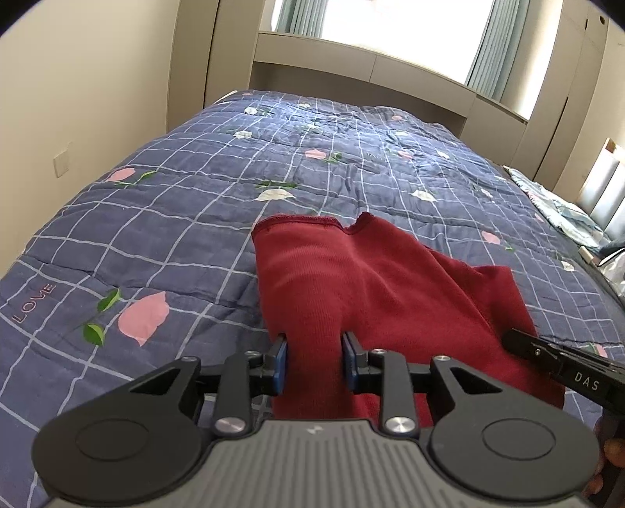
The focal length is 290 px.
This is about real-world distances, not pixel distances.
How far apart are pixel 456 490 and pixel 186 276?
0.251 m

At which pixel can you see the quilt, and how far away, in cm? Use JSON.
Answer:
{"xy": [188, 218], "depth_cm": 30.2}

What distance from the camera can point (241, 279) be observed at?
256 mm

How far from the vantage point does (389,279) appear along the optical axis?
23.1cm

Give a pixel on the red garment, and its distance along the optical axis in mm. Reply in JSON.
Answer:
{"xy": [374, 289], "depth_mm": 207}

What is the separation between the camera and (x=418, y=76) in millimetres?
1369

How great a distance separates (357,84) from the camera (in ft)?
5.025

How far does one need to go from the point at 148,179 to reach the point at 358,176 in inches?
13.86

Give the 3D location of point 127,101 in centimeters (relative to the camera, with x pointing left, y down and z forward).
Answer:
(96.3, -86.4, 105.9)

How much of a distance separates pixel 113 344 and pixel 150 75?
66.68 inches

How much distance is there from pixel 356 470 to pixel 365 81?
1817 mm

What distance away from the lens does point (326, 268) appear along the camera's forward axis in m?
0.183

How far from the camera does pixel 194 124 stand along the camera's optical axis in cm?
58.1

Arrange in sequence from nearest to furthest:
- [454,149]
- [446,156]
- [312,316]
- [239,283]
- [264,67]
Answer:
[312,316] → [239,283] → [446,156] → [454,149] → [264,67]

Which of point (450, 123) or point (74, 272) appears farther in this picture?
point (450, 123)

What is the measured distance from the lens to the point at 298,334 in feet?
0.479

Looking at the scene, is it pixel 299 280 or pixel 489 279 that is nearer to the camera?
pixel 299 280

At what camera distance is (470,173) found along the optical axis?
72.5 cm

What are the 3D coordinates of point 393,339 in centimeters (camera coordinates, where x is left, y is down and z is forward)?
(-5.1, 4.6, 18.7)
